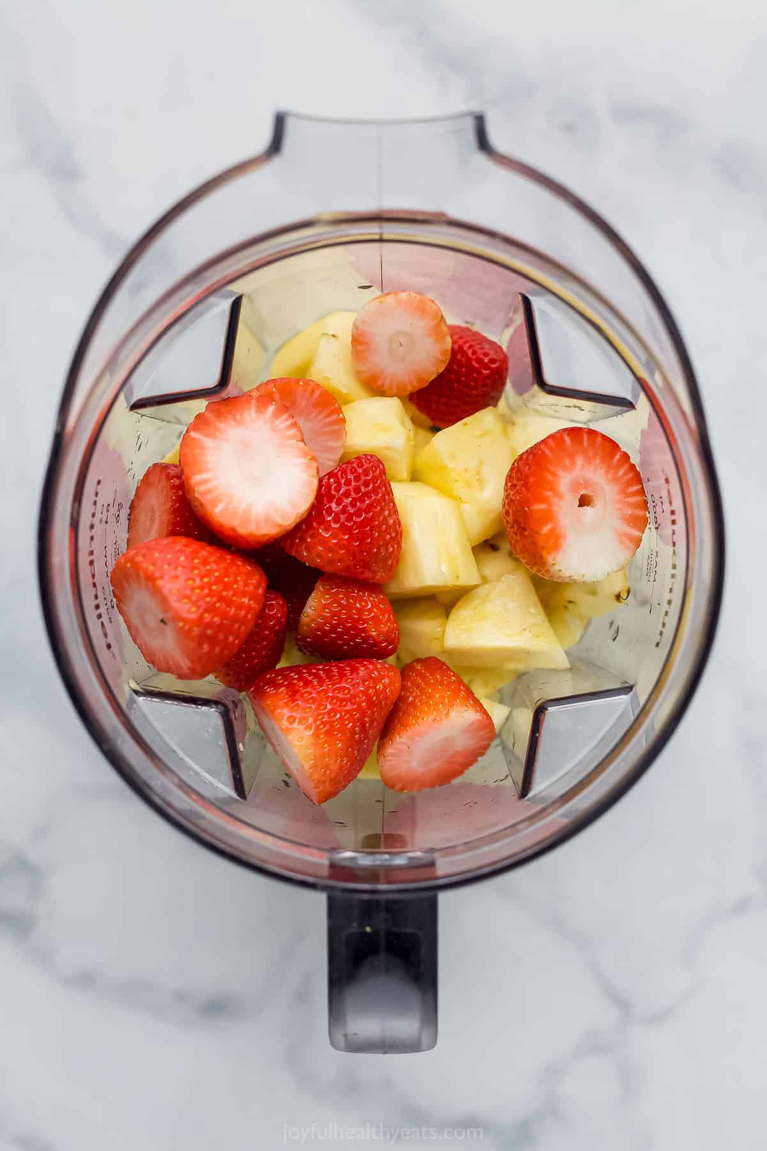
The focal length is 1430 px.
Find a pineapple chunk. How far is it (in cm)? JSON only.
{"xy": [470, 469], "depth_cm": 38.6}
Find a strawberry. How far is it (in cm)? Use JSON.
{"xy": [574, 506], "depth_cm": 36.9}
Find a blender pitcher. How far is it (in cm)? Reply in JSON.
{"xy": [557, 369], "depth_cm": 41.0}
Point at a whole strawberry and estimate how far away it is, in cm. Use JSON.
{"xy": [186, 602], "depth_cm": 34.9}
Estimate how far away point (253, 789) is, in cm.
39.3
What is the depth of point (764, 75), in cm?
44.2
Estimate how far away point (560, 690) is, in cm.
39.8
